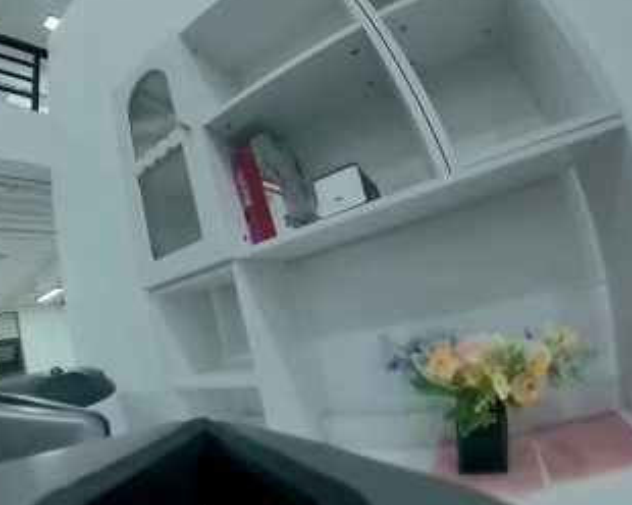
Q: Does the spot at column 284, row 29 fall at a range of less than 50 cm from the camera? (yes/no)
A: No.
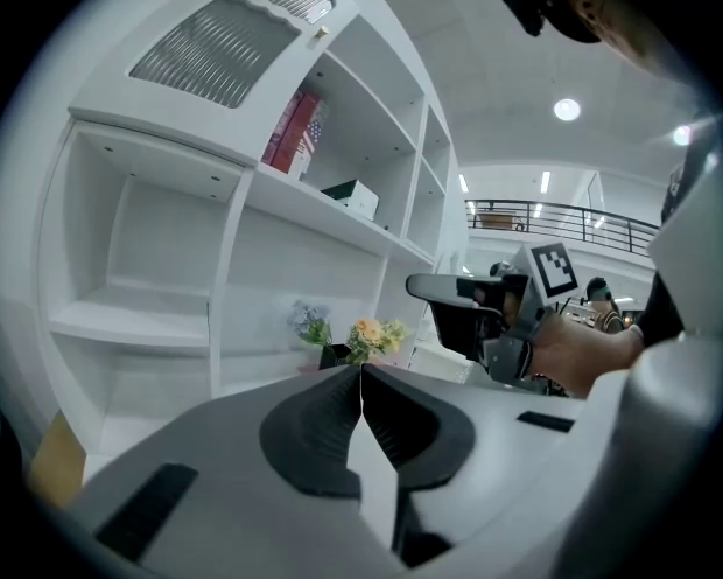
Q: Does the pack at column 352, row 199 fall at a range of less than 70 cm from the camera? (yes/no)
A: Yes.
